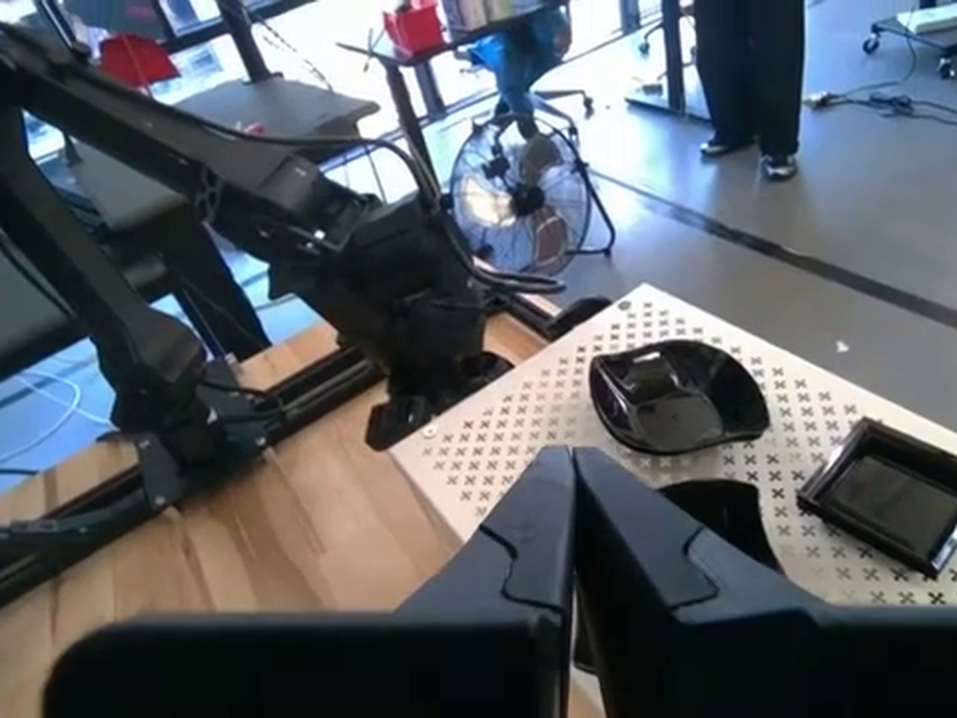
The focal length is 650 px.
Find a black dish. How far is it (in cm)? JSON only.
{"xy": [678, 401], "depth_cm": 37.2}
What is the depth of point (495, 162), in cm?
224.6
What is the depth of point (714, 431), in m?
0.347
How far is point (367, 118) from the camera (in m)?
1.097
